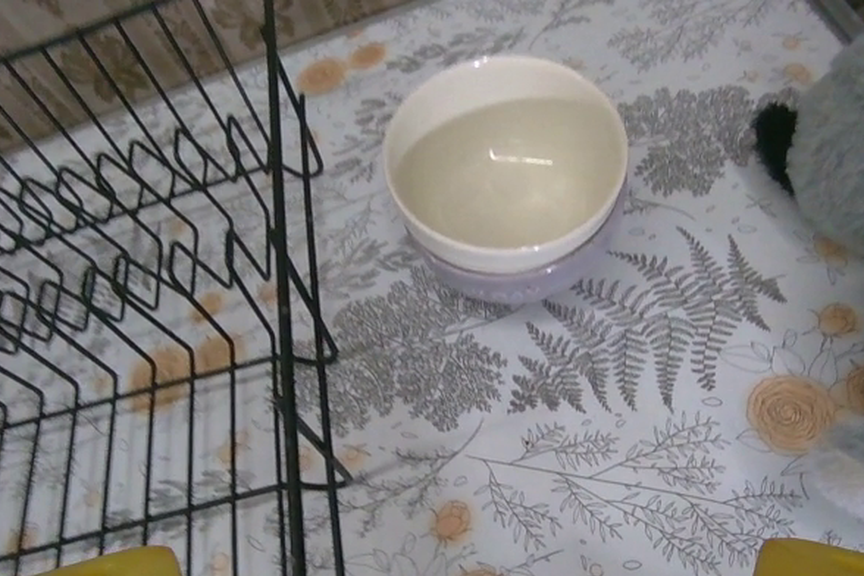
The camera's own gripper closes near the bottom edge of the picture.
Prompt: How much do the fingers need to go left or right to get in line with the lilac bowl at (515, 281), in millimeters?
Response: right: 25 mm

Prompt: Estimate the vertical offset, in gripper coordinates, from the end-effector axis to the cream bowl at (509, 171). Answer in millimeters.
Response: up: 29 mm

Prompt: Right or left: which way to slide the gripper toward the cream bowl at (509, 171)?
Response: right

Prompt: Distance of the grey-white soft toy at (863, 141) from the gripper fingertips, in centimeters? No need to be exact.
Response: roughly 27 cm

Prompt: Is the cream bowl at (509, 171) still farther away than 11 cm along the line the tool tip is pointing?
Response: yes

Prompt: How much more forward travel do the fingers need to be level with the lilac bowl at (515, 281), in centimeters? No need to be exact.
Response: roughly 19 cm

